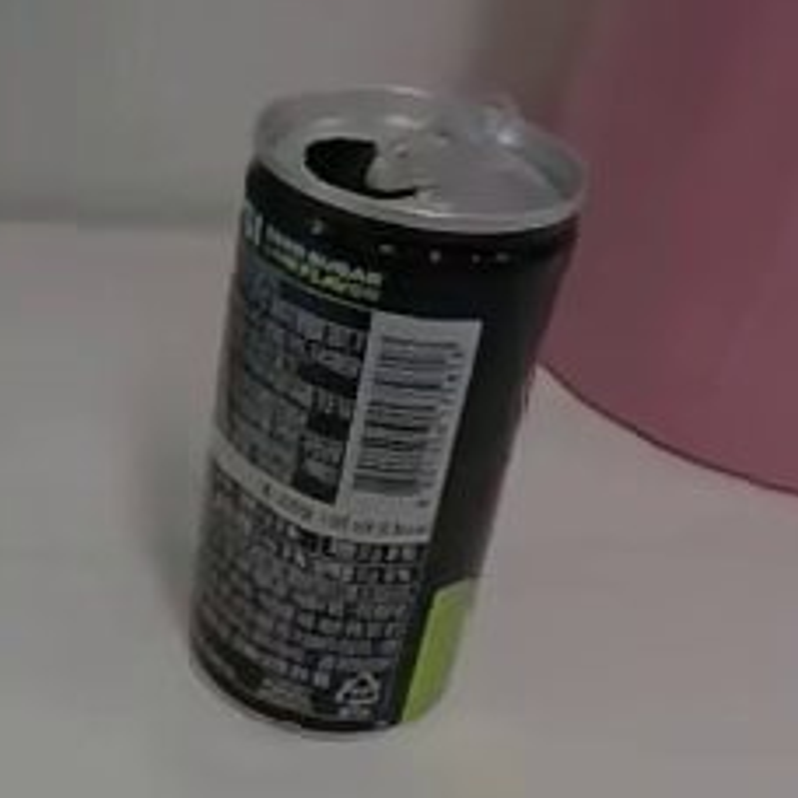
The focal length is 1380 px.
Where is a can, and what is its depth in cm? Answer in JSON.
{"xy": [386, 323], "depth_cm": 19.9}
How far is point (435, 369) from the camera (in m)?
0.20
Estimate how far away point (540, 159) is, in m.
0.22
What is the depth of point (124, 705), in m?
0.25
